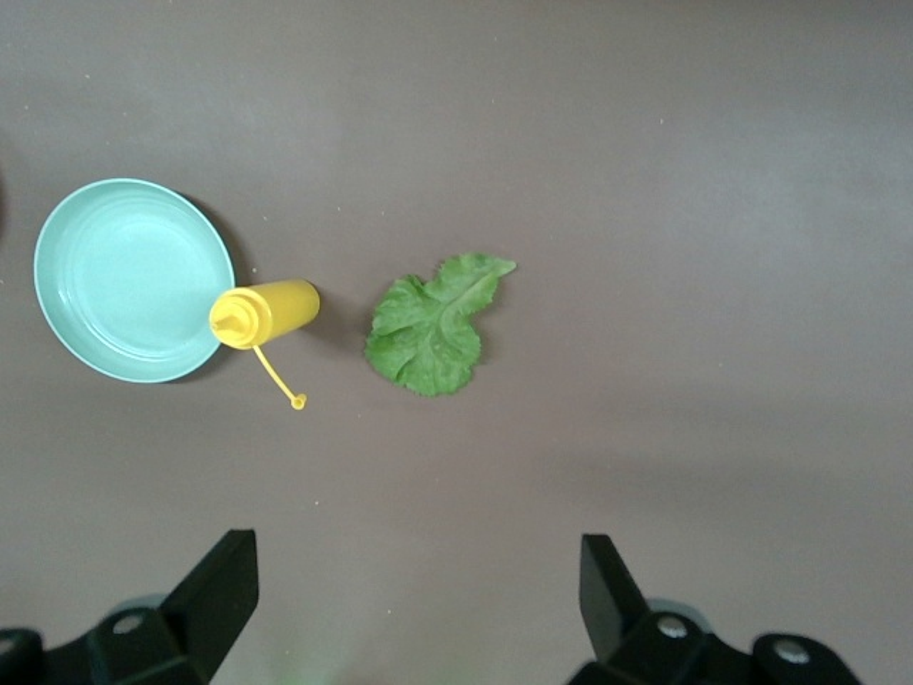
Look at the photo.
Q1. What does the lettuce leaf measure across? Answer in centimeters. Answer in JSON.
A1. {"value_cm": 9.8}

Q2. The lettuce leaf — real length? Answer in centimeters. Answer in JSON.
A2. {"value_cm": 14.2}

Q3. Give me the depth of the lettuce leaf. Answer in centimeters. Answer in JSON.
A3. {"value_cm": 54.5}

